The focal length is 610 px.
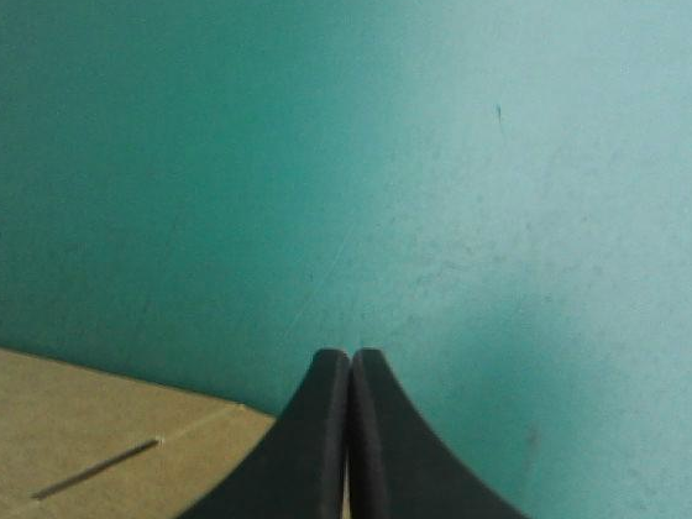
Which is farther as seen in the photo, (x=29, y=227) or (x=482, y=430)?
(x=29, y=227)

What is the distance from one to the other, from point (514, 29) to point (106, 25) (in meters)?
0.220

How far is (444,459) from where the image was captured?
0.082m

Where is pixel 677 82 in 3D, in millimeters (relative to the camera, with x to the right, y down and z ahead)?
(140, -75, 259)

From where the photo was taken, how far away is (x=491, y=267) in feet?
0.889

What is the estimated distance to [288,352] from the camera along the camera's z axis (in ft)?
0.956

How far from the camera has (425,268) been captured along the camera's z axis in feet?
0.913

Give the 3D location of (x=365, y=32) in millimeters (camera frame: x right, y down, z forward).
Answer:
(9, -112, 298)

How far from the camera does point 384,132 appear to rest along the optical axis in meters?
0.290

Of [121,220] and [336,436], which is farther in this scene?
[121,220]

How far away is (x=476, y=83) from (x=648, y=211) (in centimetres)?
9.3

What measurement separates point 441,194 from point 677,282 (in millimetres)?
103

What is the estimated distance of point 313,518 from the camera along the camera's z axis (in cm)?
6.7

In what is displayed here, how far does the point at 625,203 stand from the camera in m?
0.259

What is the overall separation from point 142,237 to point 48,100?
103mm

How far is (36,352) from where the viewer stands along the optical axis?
0.328m

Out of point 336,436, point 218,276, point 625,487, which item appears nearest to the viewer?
point 336,436

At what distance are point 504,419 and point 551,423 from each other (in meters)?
0.019

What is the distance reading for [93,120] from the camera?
0.333m

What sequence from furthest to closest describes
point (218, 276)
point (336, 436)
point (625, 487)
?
point (218, 276) → point (625, 487) → point (336, 436)

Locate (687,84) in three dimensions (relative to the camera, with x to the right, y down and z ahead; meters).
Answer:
(0.144, -0.074, 0.258)

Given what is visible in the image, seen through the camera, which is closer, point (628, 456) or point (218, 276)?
point (628, 456)

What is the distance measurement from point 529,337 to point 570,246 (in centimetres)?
4.3
